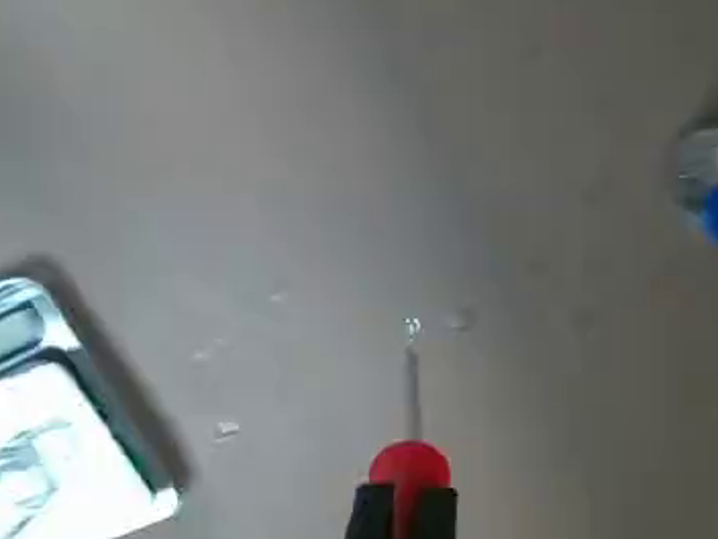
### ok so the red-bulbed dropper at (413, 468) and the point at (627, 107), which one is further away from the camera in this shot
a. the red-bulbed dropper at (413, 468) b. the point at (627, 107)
b

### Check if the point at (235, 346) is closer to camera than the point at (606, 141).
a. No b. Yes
a

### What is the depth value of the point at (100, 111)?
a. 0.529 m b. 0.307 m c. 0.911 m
a

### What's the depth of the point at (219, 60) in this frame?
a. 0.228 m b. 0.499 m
b

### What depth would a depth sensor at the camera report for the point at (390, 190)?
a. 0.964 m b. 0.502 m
b

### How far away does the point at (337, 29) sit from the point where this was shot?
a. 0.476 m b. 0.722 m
a

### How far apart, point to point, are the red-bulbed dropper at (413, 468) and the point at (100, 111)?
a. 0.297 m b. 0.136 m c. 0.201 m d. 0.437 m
d

